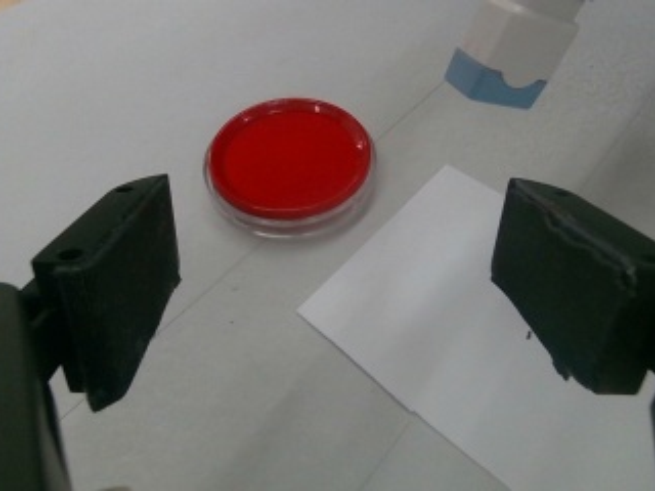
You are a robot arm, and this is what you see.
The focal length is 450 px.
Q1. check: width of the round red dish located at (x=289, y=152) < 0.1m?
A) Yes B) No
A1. A

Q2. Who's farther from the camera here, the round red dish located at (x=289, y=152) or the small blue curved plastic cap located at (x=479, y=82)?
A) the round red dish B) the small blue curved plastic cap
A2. A

